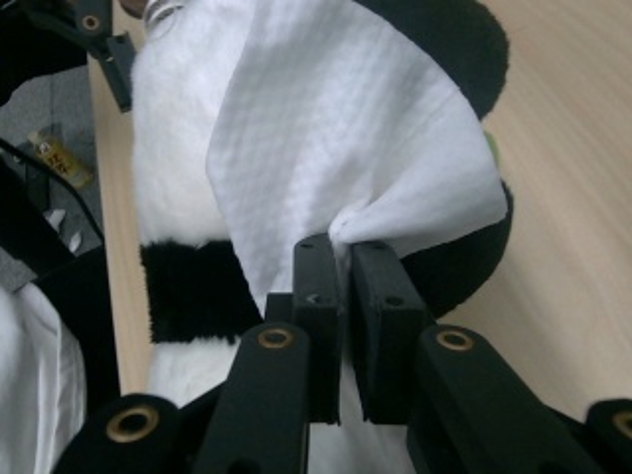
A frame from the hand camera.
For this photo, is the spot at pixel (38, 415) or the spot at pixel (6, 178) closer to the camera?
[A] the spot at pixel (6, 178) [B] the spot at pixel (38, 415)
B
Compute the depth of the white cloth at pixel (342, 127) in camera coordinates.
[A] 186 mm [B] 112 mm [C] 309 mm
B
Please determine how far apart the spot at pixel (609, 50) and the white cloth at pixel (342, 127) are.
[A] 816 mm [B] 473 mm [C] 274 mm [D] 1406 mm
C
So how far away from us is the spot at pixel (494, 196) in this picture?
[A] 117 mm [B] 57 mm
A
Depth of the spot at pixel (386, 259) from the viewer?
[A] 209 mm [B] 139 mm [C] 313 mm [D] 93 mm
D
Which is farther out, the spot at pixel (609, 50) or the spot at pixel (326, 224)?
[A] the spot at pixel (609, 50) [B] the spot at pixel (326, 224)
A
